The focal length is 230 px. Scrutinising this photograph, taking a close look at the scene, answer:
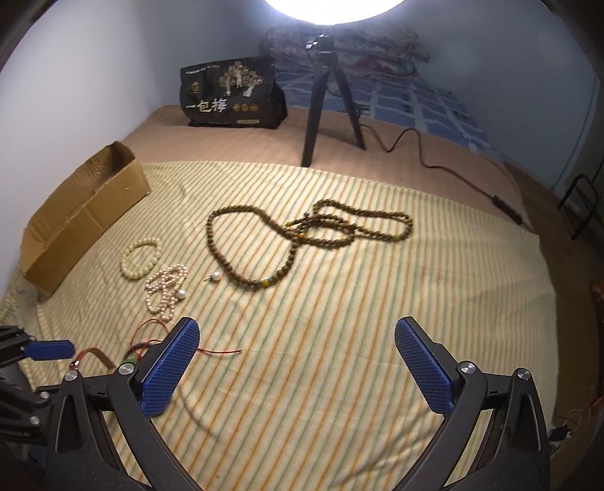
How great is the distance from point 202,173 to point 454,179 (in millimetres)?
407

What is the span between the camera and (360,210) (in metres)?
0.255

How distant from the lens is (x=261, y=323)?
187mm

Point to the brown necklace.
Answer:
[298,234]

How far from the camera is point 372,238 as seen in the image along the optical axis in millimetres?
236

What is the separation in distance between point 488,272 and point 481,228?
74 millimetres

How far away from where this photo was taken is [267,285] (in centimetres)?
20.5

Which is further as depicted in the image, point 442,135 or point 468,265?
point 442,135

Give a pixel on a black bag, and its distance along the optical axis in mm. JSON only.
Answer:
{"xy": [232, 92], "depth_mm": 364}

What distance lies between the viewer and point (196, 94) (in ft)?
1.243

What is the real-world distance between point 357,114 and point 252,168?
0.187m

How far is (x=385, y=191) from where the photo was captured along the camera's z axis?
28.1cm

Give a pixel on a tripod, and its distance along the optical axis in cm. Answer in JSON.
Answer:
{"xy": [316, 99], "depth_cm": 27.4}

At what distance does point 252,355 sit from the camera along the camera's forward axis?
0.171 metres

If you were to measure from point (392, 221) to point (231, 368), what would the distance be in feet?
0.734

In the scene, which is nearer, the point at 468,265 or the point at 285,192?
the point at 468,265

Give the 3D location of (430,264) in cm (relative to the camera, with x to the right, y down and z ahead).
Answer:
(14.0, 1.5, 21.5)

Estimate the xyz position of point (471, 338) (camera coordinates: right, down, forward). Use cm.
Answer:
(16.7, 8.4, 16.5)

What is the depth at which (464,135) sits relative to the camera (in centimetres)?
47.5

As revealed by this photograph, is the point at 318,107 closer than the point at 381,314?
No
